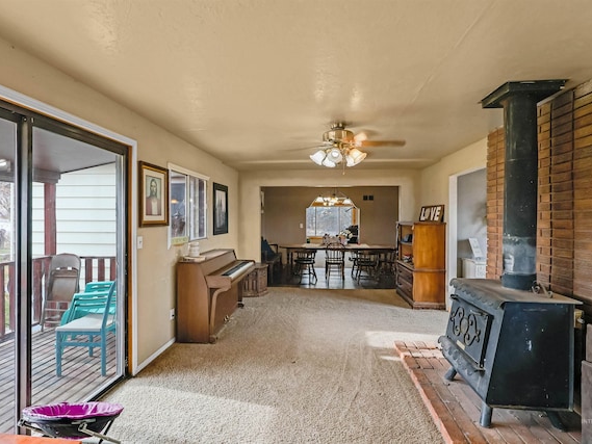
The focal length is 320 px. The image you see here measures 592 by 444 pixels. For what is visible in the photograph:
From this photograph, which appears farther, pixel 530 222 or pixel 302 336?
pixel 302 336

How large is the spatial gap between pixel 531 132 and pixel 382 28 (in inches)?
55.1

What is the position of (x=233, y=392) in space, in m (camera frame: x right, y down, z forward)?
(-0.49, 1.35, 2.51)

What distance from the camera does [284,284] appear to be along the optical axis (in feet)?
22.0

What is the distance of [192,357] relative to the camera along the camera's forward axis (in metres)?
3.17

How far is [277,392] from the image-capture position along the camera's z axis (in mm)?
2505

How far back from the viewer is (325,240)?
8056 mm

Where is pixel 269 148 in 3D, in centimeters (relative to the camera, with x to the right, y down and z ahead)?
(-35, -100, 430)

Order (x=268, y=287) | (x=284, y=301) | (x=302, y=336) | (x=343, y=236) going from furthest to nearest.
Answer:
(x=343, y=236)
(x=268, y=287)
(x=284, y=301)
(x=302, y=336)

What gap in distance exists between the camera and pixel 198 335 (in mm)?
3532

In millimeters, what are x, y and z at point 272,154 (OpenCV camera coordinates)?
(-355, -1004, 4718)

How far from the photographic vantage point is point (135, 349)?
2812 mm

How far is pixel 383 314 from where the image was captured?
4548 mm

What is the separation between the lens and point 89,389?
2.52m

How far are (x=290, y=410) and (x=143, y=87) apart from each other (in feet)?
8.33

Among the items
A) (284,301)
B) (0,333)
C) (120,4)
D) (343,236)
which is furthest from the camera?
(343,236)

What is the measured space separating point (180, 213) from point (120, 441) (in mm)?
2390

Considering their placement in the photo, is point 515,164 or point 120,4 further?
point 515,164

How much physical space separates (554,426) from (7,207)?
142 inches

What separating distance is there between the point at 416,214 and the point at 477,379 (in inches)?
172

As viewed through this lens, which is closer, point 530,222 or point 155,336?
point 530,222

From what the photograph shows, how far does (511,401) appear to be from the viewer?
1932 millimetres

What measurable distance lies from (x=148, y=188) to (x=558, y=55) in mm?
3202
